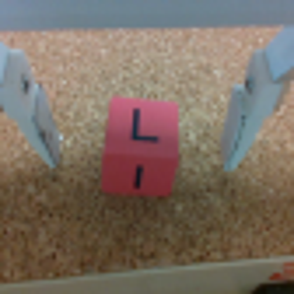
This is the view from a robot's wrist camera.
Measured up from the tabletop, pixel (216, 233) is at 0 centimetres.
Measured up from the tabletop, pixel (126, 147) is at 4 centimetres.
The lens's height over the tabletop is 17 centimetres.
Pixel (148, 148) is 4 centimetres above the tabletop.
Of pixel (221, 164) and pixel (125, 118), pixel (221, 164) is lower.
